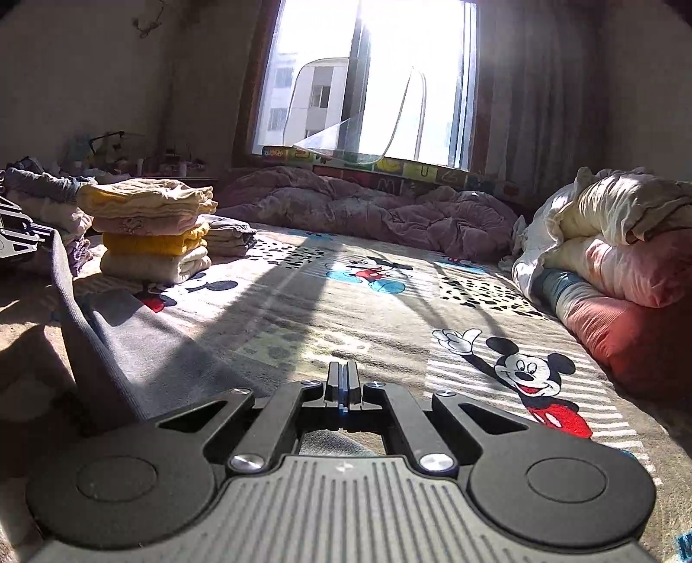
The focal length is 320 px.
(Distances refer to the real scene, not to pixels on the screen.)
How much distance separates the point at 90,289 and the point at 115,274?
0.270 feet

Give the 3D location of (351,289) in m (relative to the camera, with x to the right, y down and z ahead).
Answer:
(0.021, -0.008, 0.670)

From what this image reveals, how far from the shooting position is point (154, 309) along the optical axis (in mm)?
436

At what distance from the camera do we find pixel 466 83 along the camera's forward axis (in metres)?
1.52

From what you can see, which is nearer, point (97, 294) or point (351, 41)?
point (97, 294)

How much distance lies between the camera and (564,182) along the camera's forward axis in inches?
55.22

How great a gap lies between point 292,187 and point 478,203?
0.96 meters

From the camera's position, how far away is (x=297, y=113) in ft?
5.83

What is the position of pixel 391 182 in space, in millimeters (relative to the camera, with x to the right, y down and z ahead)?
(276, -615, 1705)

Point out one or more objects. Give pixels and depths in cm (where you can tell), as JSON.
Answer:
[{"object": "garment", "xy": [142, 351], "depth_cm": 32.1}, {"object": "purple duvet", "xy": [389, 208], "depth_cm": 156.6}, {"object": "bright window", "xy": [372, 82]}, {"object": "blanket", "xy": [389, 321], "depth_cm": 52.9}]

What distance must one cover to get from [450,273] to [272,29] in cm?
201.7

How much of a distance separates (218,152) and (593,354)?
2235 millimetres

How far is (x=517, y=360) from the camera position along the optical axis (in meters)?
0.44

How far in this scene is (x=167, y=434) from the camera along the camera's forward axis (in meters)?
0.06

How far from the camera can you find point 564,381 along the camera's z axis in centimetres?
38.4

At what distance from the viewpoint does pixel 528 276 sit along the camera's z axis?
831 millimetres

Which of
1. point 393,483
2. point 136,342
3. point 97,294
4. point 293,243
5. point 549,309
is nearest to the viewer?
point 393,483

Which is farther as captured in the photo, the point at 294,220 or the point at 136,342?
the point at 294,220
